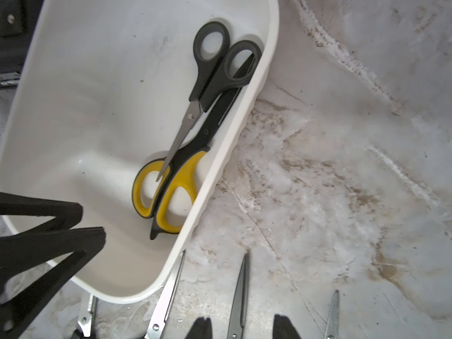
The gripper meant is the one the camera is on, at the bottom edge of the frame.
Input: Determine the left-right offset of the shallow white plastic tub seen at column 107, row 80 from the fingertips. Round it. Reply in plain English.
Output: It comes to 13 cm left.
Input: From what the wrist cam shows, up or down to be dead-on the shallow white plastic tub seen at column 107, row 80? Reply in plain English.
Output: It has to go up to point at the shallow white plastic tub seen at column 107, row 80.
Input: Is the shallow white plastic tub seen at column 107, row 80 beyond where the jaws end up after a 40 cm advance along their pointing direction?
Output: no
